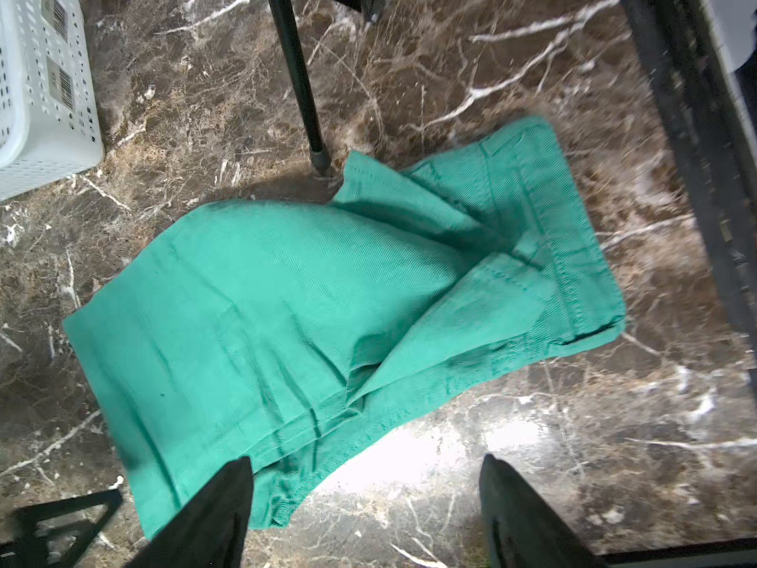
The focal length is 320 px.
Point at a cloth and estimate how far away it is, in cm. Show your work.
Location: (291, 325)
Endpoints: (107, 422), (588, 222)
Span in the image = √((588 - 107)² + (422 - 222)²) = 521 px
Actual span ≈ 50.7 cm
Depth = focal length · actual span / span in the image = 320 · 50.7 / 521 = 31.1 cm
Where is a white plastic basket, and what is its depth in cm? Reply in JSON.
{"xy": [10, 156], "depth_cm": 28.9}
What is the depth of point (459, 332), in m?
0.225
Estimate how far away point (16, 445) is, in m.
0.447
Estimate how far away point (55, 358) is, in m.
0.425
